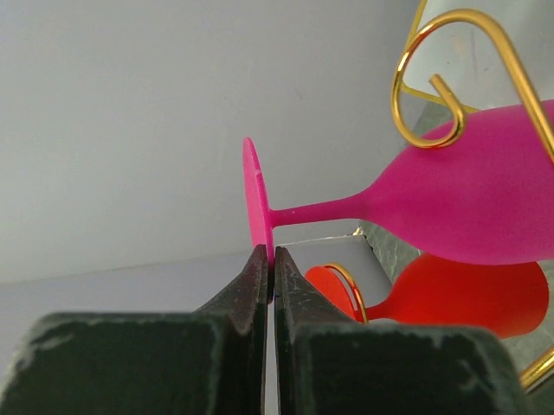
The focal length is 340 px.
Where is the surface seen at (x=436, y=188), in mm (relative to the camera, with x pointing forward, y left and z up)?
(139, -66, 9)

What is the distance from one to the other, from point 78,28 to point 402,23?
0.351 metres

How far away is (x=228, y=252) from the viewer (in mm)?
632

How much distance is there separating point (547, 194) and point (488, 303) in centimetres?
14.1

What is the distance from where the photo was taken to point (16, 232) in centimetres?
44.9

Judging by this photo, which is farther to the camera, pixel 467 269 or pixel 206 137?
pixel 206 137

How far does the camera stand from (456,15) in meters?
0.127

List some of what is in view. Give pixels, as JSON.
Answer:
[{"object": "pink wine glass", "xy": [467, 207]}]

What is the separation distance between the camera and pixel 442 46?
0.325 m

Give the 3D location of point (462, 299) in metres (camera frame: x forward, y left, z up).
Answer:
(0.238, -0.132, -0.064)

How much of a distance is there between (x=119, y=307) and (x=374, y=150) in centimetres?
47.3

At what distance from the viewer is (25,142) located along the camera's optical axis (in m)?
0.371

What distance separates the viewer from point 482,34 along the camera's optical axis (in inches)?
11.93

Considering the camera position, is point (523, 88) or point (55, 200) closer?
point (523, 88)

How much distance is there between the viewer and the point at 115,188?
1.481 feet

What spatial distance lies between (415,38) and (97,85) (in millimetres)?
329

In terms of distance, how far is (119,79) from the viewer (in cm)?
35.4

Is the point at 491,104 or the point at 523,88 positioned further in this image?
the point at 491,104
